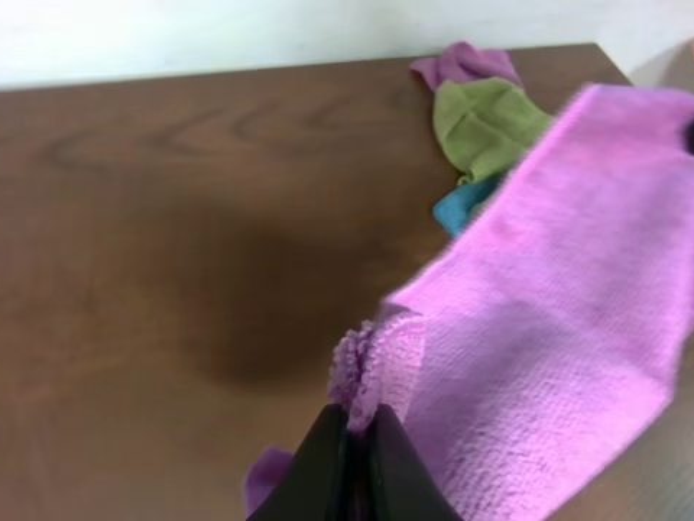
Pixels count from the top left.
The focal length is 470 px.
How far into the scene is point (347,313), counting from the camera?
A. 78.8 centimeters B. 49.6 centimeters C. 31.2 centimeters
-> B.
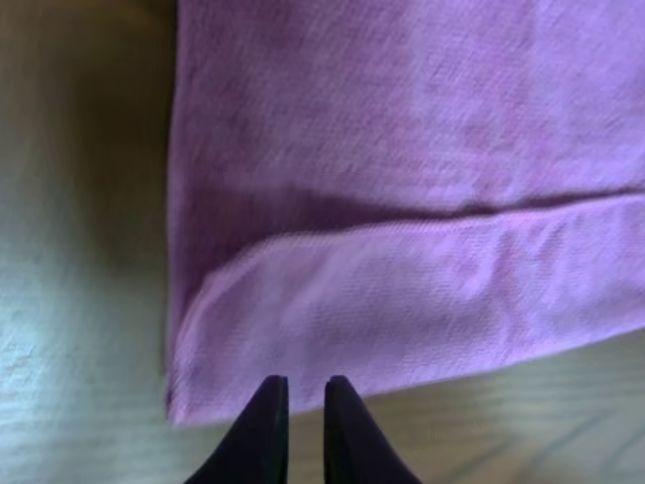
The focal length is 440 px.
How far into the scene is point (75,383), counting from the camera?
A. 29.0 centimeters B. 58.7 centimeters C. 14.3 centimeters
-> C.
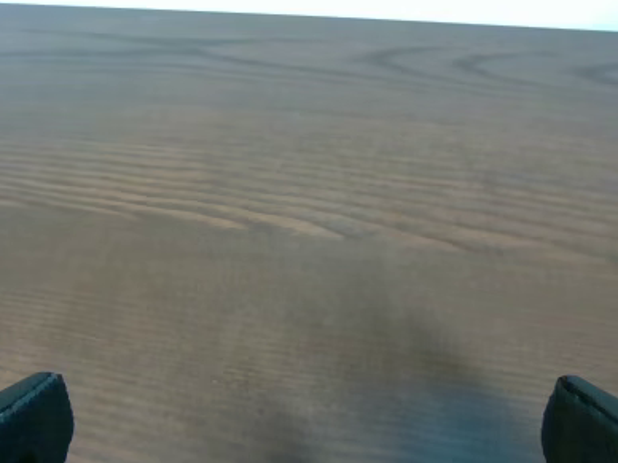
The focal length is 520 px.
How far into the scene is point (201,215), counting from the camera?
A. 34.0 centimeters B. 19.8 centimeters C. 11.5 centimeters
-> A.
